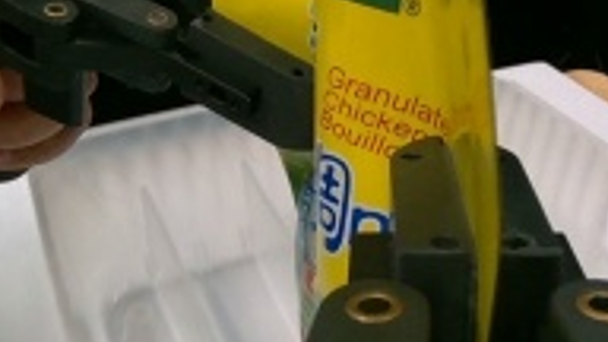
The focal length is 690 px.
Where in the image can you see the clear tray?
(150,242)

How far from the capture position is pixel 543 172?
347 millimetres

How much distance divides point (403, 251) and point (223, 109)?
0.11m

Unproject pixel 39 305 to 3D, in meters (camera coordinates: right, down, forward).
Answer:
(-0.129, 0.066, 0.361)

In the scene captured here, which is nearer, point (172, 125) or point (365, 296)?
point (365, 296)

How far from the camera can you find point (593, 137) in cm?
31.4

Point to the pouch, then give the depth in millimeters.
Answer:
(387, 4), 103 millimeters

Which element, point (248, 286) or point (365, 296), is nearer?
point (365, 296)

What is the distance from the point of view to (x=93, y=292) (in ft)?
1.16

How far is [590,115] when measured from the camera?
0.52m

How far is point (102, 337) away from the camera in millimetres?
344

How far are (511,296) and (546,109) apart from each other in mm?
287

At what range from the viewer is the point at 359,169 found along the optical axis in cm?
12.2

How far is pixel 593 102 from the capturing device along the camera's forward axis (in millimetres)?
536

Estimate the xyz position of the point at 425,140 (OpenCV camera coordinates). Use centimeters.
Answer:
(1.9, -0.5, 10.5)

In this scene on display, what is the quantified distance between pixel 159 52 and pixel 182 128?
183 mm

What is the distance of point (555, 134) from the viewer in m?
0.34

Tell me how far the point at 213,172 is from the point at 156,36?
0.20 meters
